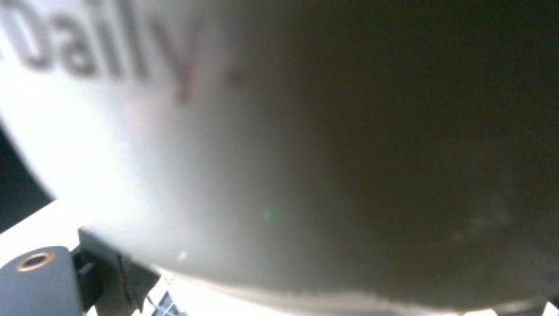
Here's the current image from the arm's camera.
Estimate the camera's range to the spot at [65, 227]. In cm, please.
37.0
